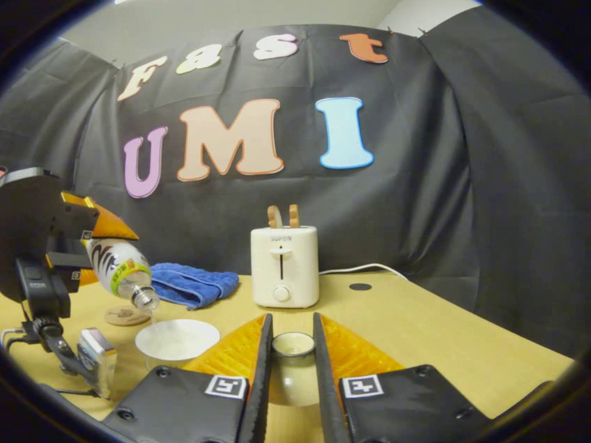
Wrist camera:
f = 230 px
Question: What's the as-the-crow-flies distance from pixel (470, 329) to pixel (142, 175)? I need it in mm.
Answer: 1137 mm

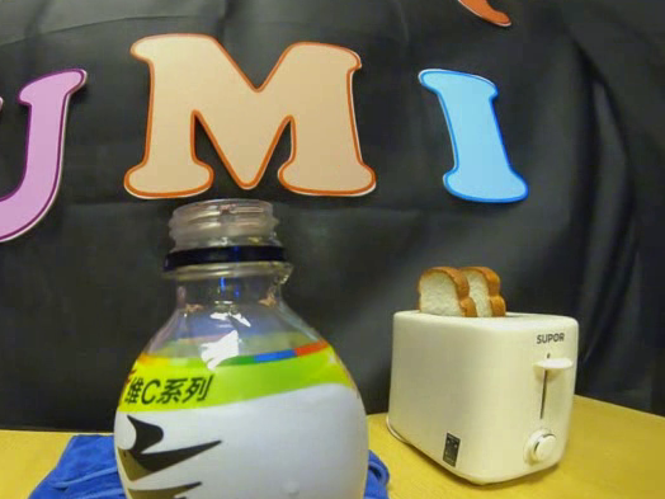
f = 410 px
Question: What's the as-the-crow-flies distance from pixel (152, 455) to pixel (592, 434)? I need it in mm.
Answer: 564 mm

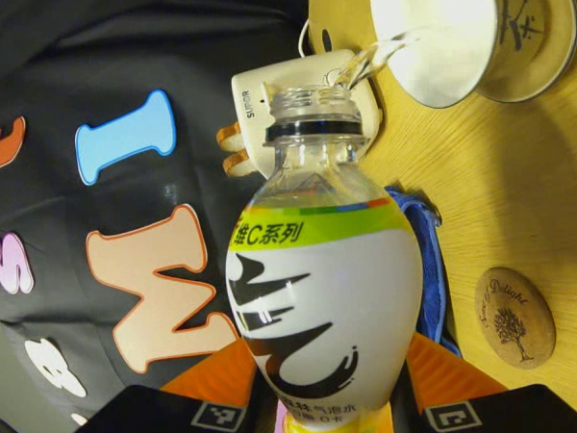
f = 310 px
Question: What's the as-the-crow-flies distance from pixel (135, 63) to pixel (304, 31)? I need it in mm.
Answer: 437 mm

